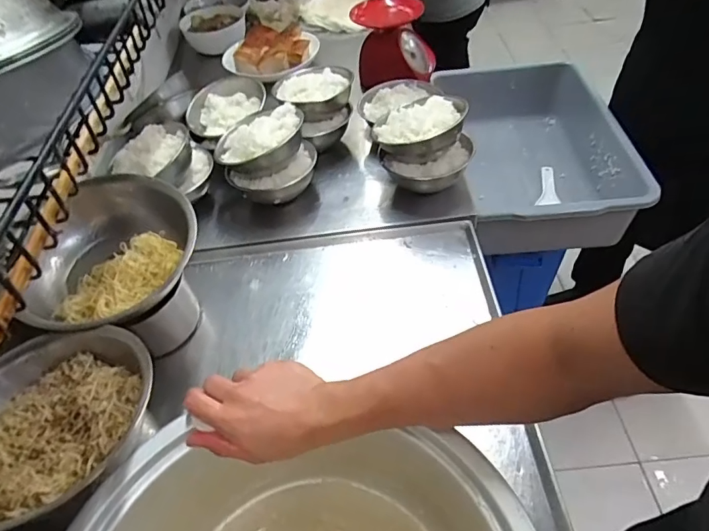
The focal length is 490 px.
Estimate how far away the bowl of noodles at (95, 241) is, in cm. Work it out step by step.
Edges: (154, 178), (73, 330)
Physical size: about 24.3 cm
Size in the image = sqrt((154 - 73)^2 + (330 - 178)^2) = 172 px
Distance = focal length * physical size / size in the image = 490 * 24.3 / 172 = 69.2 cm
